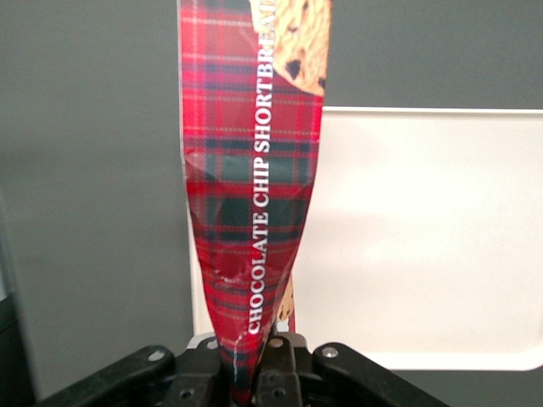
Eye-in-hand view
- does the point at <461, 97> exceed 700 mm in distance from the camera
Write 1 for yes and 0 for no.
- 0
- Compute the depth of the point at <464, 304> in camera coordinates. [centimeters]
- 35.8 cm.
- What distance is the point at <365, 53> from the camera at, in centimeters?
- 30.6 cm.
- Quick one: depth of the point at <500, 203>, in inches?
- 13.2 in.
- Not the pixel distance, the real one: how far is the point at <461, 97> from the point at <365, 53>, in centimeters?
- 10.2 cm.
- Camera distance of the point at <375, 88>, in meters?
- 0.312 m.
